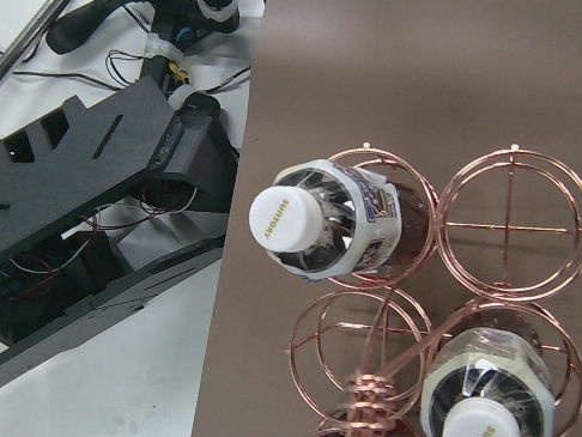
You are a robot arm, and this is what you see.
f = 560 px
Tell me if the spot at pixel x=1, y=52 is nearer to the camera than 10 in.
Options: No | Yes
No

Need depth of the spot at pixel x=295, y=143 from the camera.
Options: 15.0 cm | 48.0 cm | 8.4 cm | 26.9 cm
48.0 cm

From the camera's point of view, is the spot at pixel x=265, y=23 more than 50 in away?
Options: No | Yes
No

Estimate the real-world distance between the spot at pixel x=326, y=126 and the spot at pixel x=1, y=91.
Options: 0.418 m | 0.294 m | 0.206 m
0.418 m

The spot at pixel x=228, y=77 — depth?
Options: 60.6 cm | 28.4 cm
60.6 cm

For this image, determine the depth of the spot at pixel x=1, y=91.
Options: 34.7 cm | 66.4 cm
66.4 cm

